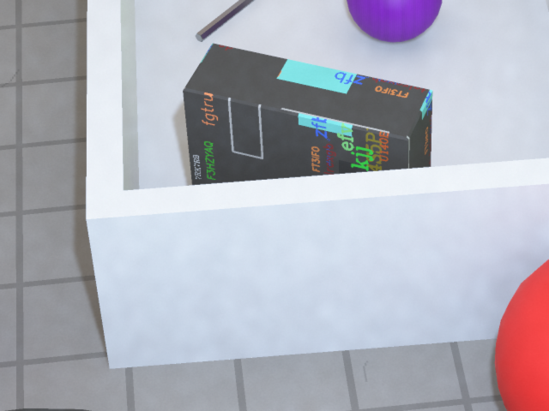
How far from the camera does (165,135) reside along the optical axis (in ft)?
2.46

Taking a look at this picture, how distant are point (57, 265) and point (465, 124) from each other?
0.17 m

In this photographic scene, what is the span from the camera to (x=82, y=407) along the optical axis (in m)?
0.66

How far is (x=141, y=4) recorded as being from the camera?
0.81 m

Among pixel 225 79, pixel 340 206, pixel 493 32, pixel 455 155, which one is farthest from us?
pixel 493 32

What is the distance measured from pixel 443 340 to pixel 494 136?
4.27 inches

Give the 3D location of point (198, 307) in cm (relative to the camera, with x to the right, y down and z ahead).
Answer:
(-2.6, 3.5, 64.9)

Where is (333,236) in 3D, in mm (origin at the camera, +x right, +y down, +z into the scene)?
(20, 10, 630)

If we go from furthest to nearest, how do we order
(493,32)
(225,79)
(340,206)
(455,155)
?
(493,32) → (455,155) → (225,79) → (340,206)

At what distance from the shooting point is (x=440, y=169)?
0.63m

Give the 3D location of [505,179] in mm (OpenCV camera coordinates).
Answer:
(76, -9, 621)

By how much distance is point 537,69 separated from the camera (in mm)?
771

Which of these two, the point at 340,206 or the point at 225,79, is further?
the point at 225,79

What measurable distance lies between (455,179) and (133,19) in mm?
217

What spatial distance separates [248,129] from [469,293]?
97 millimetres

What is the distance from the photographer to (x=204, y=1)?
0.81 m

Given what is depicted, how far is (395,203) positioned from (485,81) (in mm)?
161

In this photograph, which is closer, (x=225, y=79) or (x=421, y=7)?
(x=225, y=79)

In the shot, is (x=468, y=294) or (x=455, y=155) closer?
(x=468, y=294)

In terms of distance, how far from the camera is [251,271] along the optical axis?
63.9 centimetres

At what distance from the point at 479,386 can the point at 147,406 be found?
0.380 ft

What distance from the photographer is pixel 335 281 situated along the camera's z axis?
64.5 centimetres

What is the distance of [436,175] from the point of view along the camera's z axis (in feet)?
2.05
